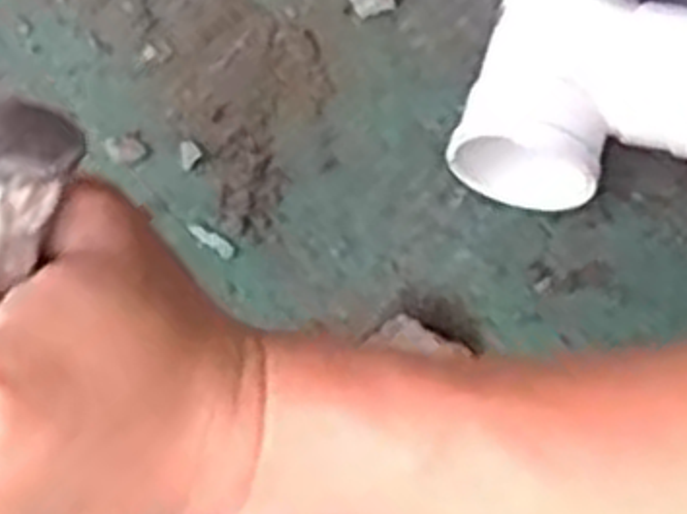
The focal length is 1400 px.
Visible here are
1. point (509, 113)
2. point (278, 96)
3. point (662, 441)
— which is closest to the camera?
point (662, 441)

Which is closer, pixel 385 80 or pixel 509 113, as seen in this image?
pixel 509 113

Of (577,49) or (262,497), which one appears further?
(577,49)

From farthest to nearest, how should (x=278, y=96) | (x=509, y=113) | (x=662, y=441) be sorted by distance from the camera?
(x=278, y=96), (x=509, y=113), (x=662, y=441)

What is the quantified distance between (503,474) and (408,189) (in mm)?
230

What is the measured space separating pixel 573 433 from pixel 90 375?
11.7 centimetres

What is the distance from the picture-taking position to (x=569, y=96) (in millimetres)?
515

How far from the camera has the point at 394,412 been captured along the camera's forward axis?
0.34 m

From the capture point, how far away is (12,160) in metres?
0.29

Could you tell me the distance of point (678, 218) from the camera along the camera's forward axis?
0.55 m

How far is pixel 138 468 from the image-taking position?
1.085 feet

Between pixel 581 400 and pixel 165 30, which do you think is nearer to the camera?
pixel 581 400

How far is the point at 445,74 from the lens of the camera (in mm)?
577

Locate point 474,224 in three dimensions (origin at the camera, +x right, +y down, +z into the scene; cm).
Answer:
(5.1, -1.3, 55.0)

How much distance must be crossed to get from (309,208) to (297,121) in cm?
3.9

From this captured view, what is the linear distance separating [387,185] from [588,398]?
0.740 ft

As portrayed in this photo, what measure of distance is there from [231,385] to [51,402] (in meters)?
0.05

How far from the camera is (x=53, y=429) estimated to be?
0.999 ft

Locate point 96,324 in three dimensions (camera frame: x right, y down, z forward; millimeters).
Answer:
(-55, 15, 310)

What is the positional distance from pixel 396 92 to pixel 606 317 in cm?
12.5

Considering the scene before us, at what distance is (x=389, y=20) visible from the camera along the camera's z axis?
0.58m

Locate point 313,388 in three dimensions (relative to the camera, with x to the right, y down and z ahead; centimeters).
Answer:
(-0.7, 3.2, 34.3)

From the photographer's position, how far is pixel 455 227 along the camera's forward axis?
1.800 feet
